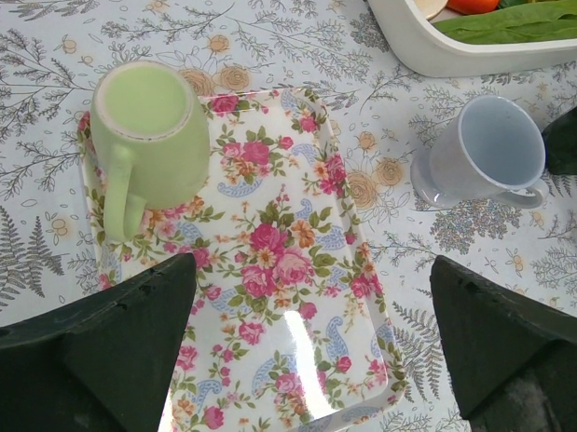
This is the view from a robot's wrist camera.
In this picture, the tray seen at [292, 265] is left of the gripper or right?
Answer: Left
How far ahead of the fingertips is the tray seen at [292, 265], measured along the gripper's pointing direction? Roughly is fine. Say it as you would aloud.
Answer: Eleven centimetres
